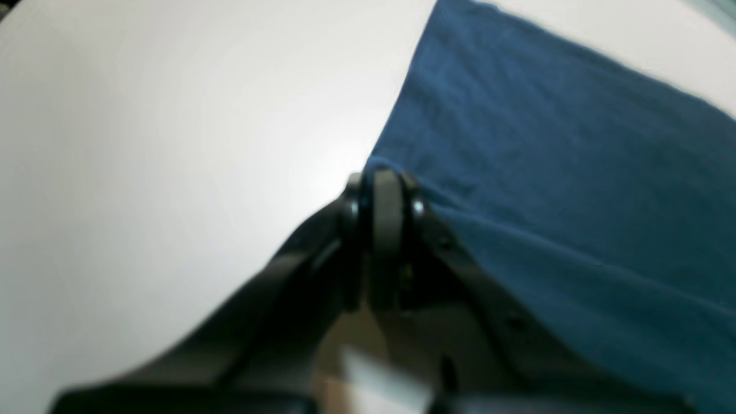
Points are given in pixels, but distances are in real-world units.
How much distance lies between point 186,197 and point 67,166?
7.4cm

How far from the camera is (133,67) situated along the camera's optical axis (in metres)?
0.24

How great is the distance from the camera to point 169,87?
23.4cm

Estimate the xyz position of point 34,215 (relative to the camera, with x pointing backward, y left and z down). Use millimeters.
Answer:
(-190, 190, 5)

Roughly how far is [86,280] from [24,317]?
31mm

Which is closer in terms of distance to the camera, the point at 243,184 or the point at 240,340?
the point at 240,340

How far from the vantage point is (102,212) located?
19.4 centimetres

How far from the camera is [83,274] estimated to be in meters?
0.18

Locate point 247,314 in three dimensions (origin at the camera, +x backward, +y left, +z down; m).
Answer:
(-0.062, 0.022, 0.020)

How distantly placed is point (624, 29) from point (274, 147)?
35.8cm

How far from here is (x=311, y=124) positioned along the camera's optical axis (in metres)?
0.23

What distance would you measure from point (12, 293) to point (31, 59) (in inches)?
6.51

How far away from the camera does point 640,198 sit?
9.70 inches

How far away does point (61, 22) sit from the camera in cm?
24.9

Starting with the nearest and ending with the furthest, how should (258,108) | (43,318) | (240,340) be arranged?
(240,340), (43,318), (258,108)

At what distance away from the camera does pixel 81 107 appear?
0.719 ft

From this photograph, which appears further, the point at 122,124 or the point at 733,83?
the point at 733,83

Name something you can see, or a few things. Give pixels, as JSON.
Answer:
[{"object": "T-shirt", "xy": [557, 193]}]
